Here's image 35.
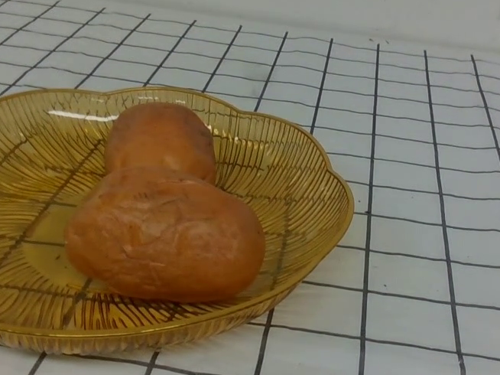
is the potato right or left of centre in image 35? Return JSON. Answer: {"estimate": "left"}
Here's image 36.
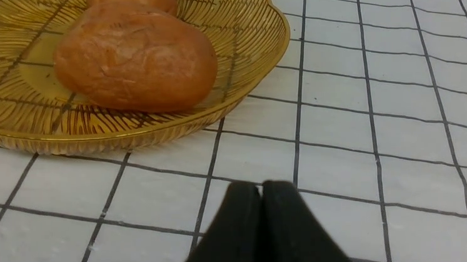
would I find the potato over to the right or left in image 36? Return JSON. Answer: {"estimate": "left"}
